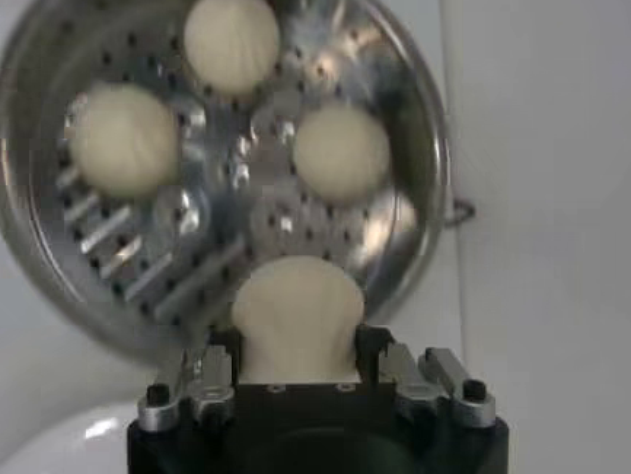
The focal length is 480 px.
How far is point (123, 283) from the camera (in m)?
0.34
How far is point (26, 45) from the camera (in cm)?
28.8
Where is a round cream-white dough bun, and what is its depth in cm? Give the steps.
Position in the image: (230, 31)
Edges: (190, 12), (275, 66)
Apparent span = √((275 - 190)² + (66 - 12)²) = 101 px
Real span ≈ 7.2 cm
Depth = focal length · real span / apparent span = 480 · 7.2 / 101 = 34.2 cm
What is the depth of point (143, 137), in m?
0.32
